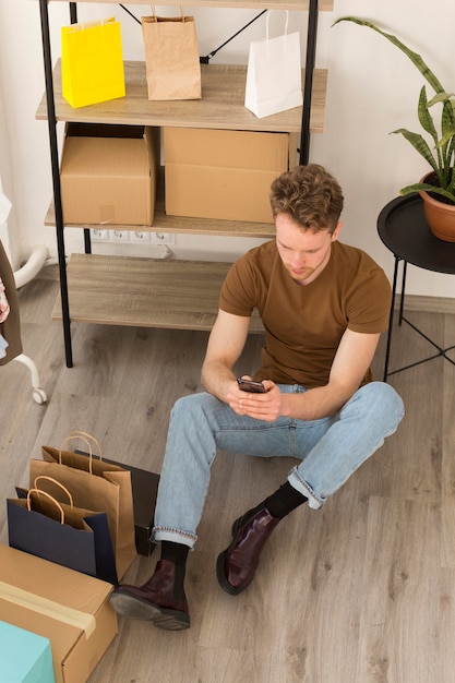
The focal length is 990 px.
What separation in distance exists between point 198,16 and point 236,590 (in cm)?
164

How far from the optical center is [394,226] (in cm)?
289

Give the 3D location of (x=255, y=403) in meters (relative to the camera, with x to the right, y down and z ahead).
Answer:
(0.07, 0.15, 2.39)

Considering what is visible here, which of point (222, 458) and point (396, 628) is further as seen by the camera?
point (222, 458)

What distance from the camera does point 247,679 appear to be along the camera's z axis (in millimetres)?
2316

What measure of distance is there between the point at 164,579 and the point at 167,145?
119cm

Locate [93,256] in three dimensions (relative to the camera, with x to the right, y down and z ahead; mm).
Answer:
(-455, -287, 3348)

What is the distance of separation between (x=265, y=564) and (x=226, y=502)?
0.78ft

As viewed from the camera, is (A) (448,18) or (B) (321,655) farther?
(A) (448,18)

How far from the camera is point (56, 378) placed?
3133 millimetres

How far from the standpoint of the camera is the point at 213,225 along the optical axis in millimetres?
2883

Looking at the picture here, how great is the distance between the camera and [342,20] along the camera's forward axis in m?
2.76

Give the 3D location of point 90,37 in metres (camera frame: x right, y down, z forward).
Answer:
(-0.36, -0.80, 2.61)

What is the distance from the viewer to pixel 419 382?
10.3 ft

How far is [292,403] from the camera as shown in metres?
2.45

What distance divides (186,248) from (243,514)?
1.09 m

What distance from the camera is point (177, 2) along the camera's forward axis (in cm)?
245

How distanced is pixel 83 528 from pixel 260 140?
115cm

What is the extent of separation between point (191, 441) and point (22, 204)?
4.30ft

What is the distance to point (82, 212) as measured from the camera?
9.36ft
